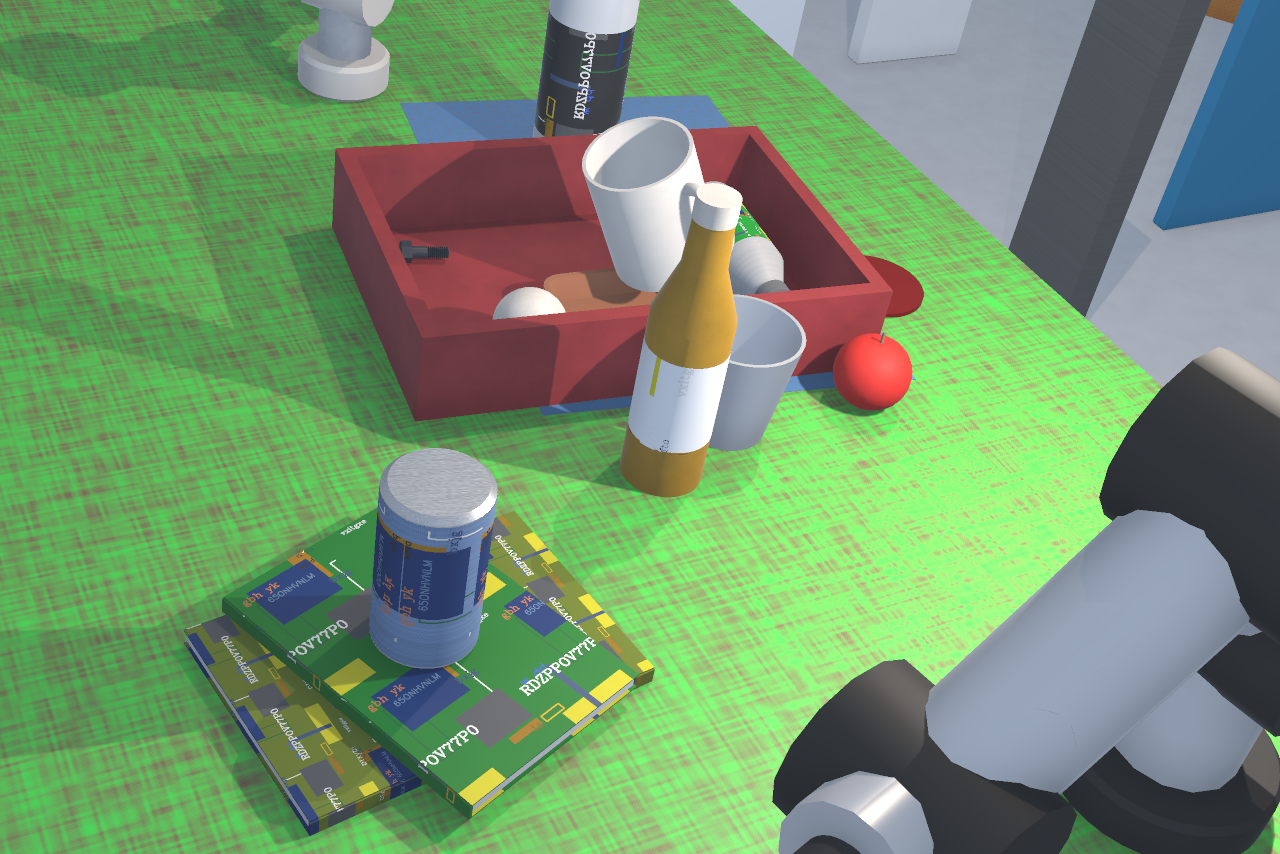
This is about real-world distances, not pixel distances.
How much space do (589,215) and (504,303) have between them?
23.4 centimetres

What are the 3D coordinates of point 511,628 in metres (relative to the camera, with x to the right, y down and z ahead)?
(-0.079, 0.124, 0.998)

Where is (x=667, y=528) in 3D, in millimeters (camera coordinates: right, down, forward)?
(19, 70, 1127)

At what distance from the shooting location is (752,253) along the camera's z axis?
4.343ft

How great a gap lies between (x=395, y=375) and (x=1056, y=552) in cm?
50.2

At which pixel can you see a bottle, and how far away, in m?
(685, 355), 1.075 m

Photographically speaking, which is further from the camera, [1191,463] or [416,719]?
[416,719]

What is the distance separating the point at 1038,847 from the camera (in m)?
0.82

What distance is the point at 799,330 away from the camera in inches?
46.65

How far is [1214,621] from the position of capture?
0.79 m

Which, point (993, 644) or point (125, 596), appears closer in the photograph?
point (993, 644)

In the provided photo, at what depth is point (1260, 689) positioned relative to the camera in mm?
871

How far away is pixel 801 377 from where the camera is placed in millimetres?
1291

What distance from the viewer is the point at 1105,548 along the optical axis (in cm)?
81.7

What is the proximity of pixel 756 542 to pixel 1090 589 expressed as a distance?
35.3 centimetres

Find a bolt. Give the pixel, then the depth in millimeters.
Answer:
(421,251), 1322 millimeters

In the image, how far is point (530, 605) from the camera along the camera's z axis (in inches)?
39.98

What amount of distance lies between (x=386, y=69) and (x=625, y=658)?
0.75 m

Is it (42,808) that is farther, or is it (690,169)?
(690,169)
